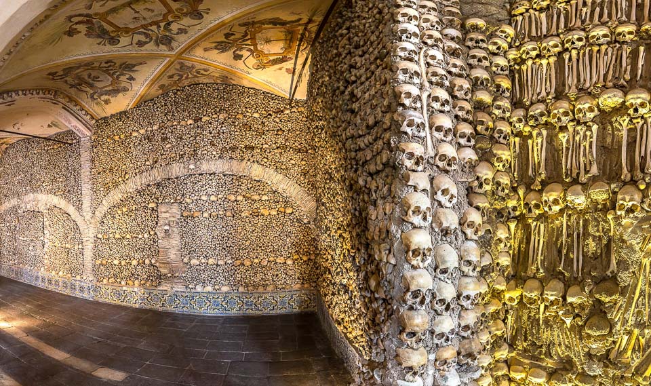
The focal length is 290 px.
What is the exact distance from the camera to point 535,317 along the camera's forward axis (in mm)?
2023

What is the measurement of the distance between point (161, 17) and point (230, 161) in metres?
2.08

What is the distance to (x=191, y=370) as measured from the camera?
9.94ft

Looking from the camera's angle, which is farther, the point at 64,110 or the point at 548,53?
the point at 64,110

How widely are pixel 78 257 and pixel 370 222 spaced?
21.1ft

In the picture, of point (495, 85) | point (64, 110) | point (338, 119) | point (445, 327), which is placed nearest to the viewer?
point (445, 327)

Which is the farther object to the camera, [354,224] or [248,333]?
[248,333]

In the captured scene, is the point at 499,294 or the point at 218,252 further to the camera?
the point at 218,252

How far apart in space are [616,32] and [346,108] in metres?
1.84

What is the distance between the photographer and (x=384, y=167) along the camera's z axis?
6.69ft

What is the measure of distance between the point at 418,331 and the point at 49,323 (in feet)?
17.9

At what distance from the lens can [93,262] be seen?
5484 mm

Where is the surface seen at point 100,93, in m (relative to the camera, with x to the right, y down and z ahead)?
(-3.69, -1.62, 4.82)

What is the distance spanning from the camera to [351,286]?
8.65ft

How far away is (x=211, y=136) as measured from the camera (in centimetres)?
478

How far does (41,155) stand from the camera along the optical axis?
6.50m

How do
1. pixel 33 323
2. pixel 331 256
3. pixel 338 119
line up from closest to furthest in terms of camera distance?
pixel 338 119
pixel 331 256
pixel 33 323

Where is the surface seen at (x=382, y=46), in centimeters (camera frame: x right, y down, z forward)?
(41, -106, 213)

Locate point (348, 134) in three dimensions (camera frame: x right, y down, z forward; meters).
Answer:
(0.20, -0.50, 2.51)

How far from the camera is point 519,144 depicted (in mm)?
2135

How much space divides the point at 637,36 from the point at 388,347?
97.3 inches

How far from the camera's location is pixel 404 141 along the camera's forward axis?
1.91 metres

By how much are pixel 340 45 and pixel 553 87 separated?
176 centimetres
